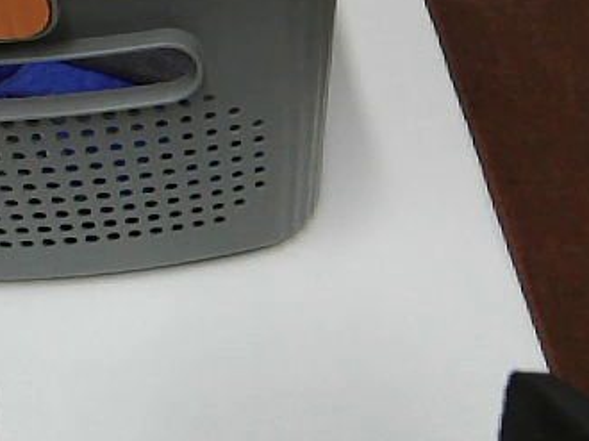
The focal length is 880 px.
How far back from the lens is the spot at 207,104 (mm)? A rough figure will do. It's roughly 364 millimeters from the lens.
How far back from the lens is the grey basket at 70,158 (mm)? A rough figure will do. It's roughly 372 millimeters from the lens.
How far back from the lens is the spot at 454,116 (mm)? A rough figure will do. It's roughly 525 millimeters from the lens.
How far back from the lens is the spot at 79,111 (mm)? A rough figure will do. It's roughly 346 millimeters from the lens.
